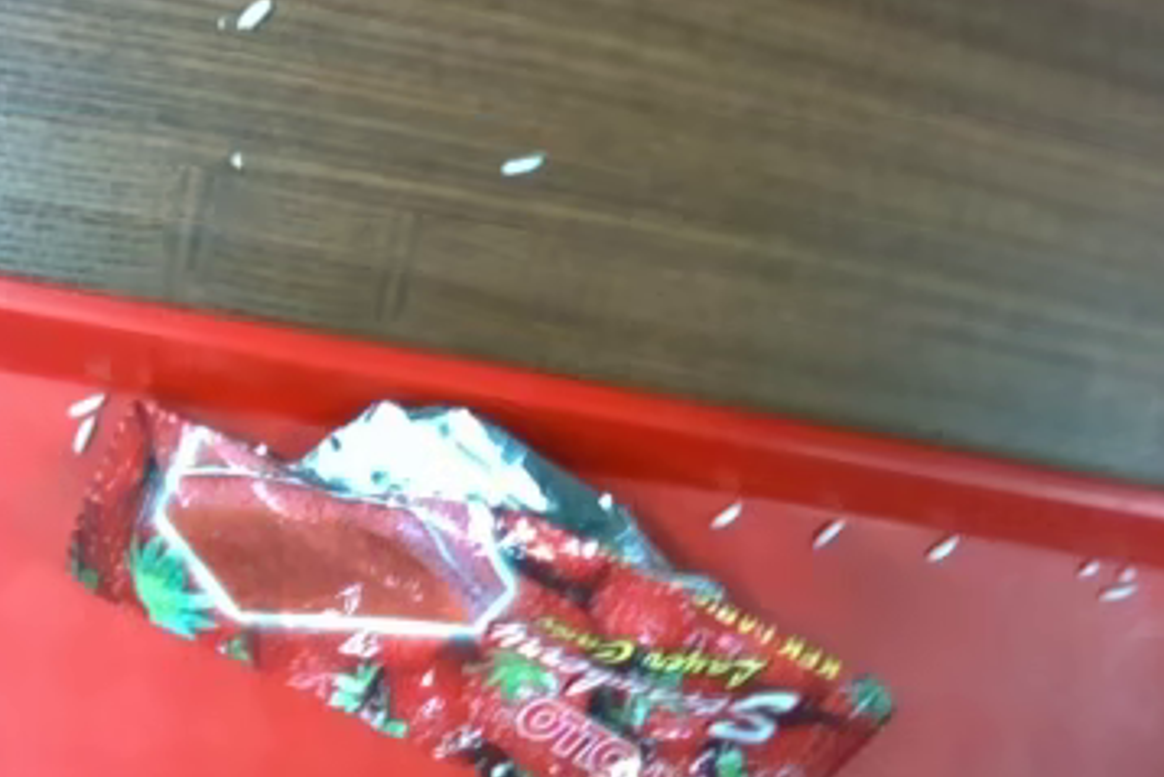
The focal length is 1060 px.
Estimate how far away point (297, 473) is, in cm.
17.3
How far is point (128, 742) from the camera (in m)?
0.186
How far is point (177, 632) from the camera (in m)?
0.178
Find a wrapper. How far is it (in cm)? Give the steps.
Pixel: (430, 583)
Endpoints: (409, 739), (549, 464)
Size in pixels = sqrt((549 - 409)**2 + (739 - 464)**2) = 309 px
Actual size ~ 5.3 cm
Distance = focal length * actual size / size in pixels = 1060 * 5.3 / 309 = 18.2 cm
